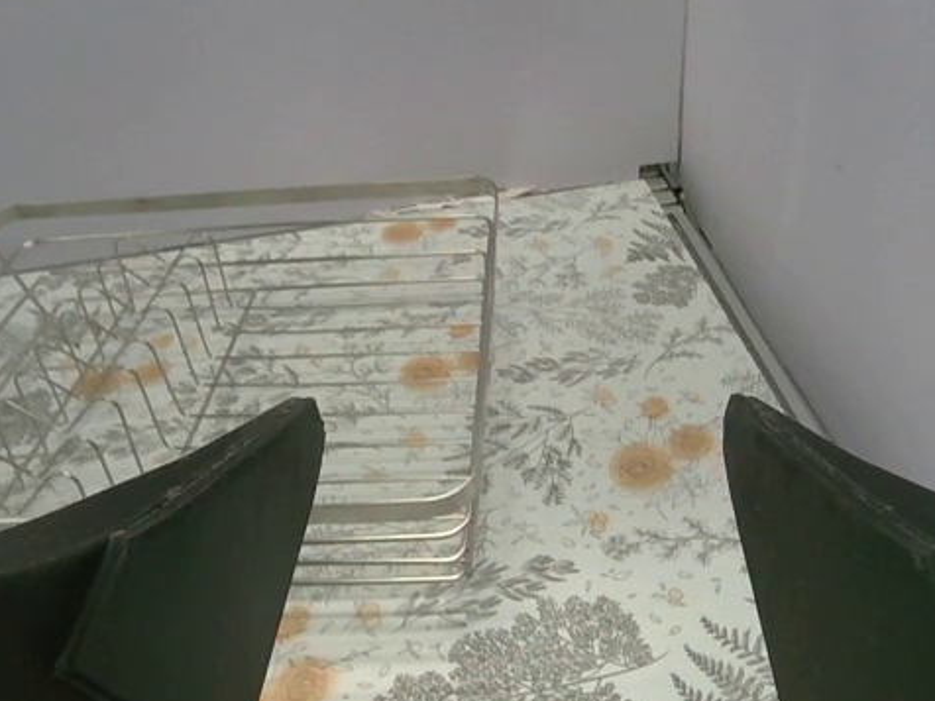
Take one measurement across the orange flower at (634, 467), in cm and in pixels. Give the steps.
True size: about 3.9 cm
Opposite edges: (611, 467), (670, 467)
Size in pixels = 670 - 611 = 59 px
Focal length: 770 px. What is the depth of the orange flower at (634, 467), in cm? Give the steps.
Distance = focal length * true size / size in pixels = 770 * 3.9 / 59 = 50.9 cm
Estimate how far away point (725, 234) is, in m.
0.70
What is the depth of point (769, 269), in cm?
61.6
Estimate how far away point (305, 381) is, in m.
0.59
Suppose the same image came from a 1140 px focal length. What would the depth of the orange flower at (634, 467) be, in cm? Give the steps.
Distance = focal length * true size / size in pixels = 1140 * 3.9 / 59 = 75.4 cm
